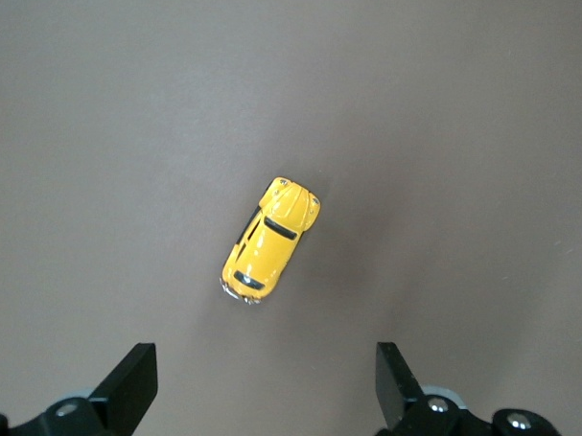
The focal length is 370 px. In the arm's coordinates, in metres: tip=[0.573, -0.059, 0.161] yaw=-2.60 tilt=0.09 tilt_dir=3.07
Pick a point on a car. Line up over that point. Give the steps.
Car: at (269, 239)
Spot straight below the gripper: (265, 265)
Gap right in the image ≈ 0.003 m
Gap up in the image ≈ 0.021 m
Image right, in the arm's axes = (cos(yaw), sin(yaw)) = (cos(-2.60), sin(-2.60)) = (-0.857, -0.516)
Image up, in the arm's axes = (-sin(yaw), cos(yaw)) = (0.516, -0.857)
Move = gap right · image right + gap up · image up = 0.003 · (-0.857, -0.516) + 0.021 · (0.516, -0.857) = (0.008, -0.020) m
Target = tip + move = (0.573, -0.059) + (0.008, -0.020) = (0.581, -0.079) m
Length of the move = √(0.008² + (-0.020)²) = 0.022 m
Lined up already (within 0.02 m)? 0.022 ≥ 0.02, so no
